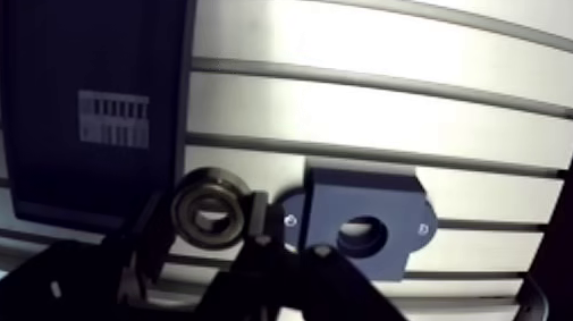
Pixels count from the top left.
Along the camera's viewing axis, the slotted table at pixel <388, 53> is 25.9 cm out.
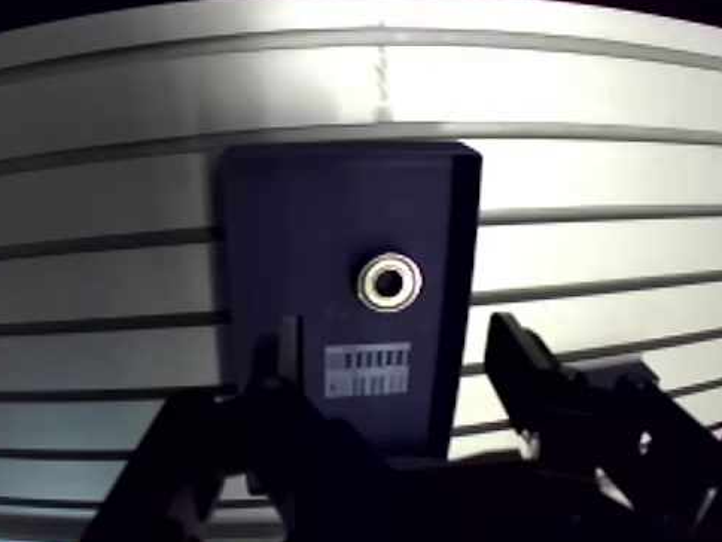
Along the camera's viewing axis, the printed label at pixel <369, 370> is 33.5 cm out.
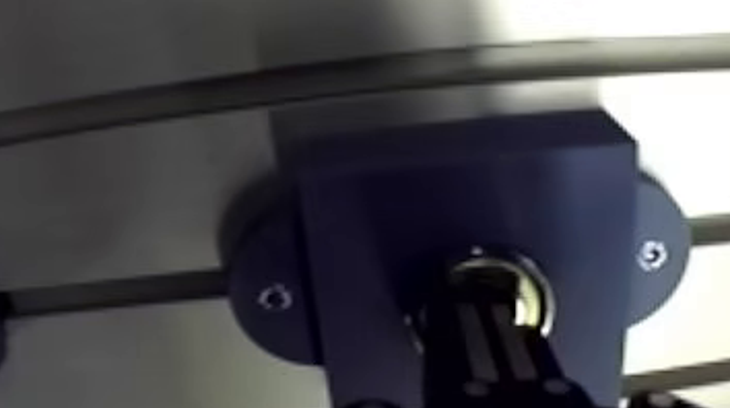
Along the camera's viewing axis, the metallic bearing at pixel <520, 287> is 17.6 cm out.
